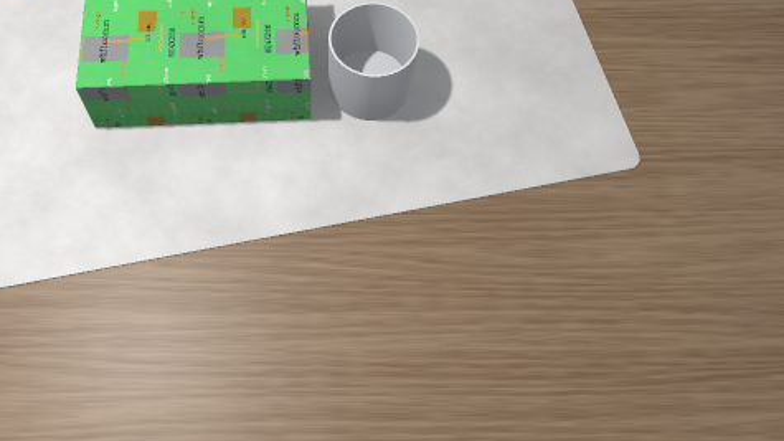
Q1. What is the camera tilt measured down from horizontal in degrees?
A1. 66 deg.

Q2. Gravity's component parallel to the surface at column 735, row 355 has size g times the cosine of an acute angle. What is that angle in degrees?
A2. 90 deg.

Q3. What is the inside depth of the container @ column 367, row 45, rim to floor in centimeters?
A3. 5.7 centimetres.

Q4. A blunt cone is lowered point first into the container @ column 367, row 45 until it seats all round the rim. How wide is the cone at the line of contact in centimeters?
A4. 6.2 centimetres.

